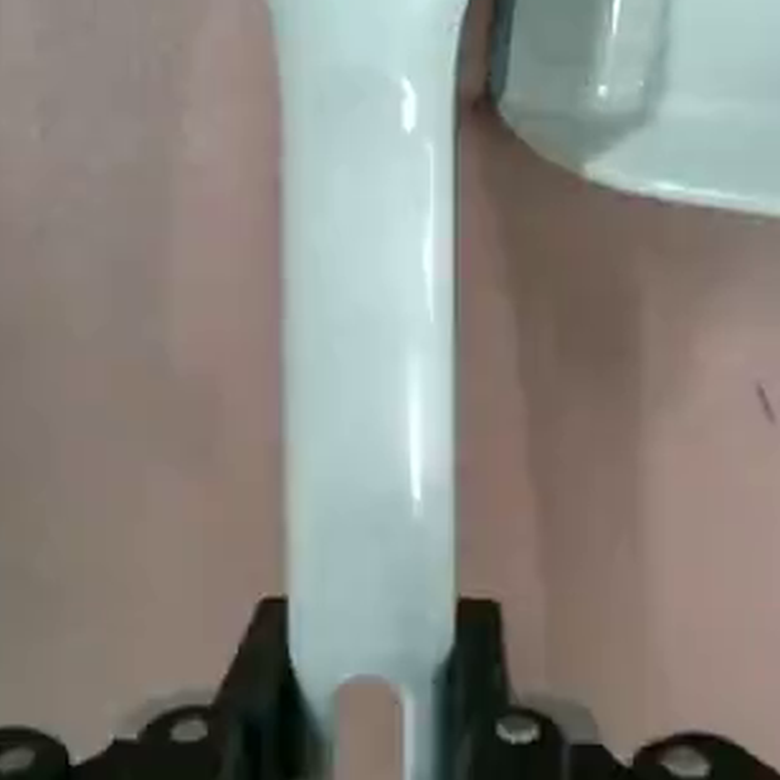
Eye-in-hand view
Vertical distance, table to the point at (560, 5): 0.000 m
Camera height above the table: 0.184 m
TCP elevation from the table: 0.061 m
